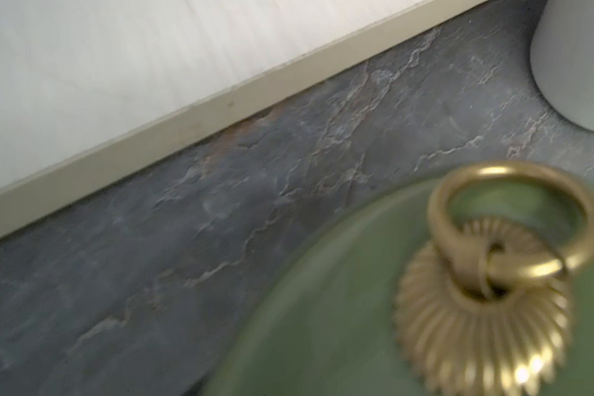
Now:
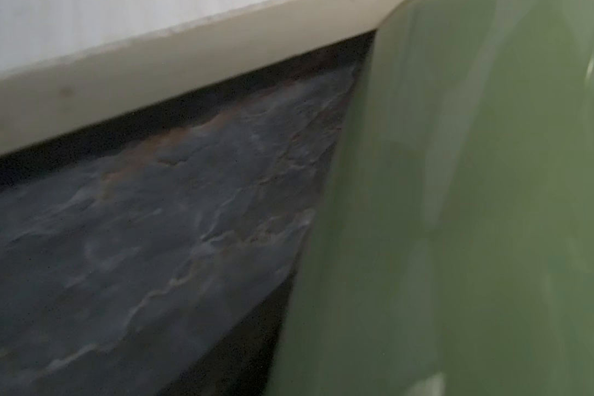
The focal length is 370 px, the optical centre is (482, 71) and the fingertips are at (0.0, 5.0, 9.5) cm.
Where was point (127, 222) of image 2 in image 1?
[227, 187]
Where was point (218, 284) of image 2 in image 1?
[298, 221]
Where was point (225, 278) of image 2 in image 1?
[301, 217]
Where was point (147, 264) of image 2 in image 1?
[248, 212]
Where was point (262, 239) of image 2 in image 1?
[322, 191]
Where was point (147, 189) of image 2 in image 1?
[236, 165]
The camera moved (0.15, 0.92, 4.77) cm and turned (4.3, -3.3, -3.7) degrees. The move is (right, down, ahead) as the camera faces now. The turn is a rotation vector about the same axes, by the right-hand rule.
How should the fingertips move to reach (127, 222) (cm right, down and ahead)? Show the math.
Same point in image 1: (227, 187)
Lens distortion: small
Without the rotation = (227, 187) rotated by (-4.3, 3.3, 3.7) degrees = (244, 197)
Shift in x = 244 - 127 = 117 px
Pixels from centre = 244 - 482 = -238 px
Depth = (focal length * move right - pixels from centre * move ahead) / shift = (370 * 0.15 - (-238) * 4.77) / 117 = (55.5 - (-1135.26)) / 117 = 1190.76 / 117 = 10.2 cm
Right of the camera: about -9.8 cm
Down from the camera: about 4.0 cm
From the fingertips = (right, down, depth) - fingertips = (-9.8, 4.0, 10.2) - (0.0, 5.0, 9.5) = (-9.8, -1.0, 0.7) cm
Would the fingertips close on that exact spot? no
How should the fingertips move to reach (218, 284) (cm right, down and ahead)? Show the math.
Same point in image 1: (298, 221)
Lens distortion: small
Without the rotation = (298, 221) rotated by (-4.3, 3.3, 3.7) degrees = (308, 238)
Shift in x = 308 - 218 = 90 px
Pixels from centre = 308 - 482 = -174 px
Depth = (focal length * move right - pixels from centre * move ahead) / shift = (370 * 0.15 - (-174) * 4.77) / 90 = (55.5 - (-829.98)) / 90 = 885.48 / 90 = 9.8 cm
Right of the camera: about -7.0 cm
Down from the camera: about 5.3 cm
From the fingertips = (right, down, depth) - fingertips = (-7.0, 5.3, 9.8) - (0.0, 5.0, 9.5) = (-7.0, 0.3, 0.3) cm
Would the fingertips close on that exact spot? no
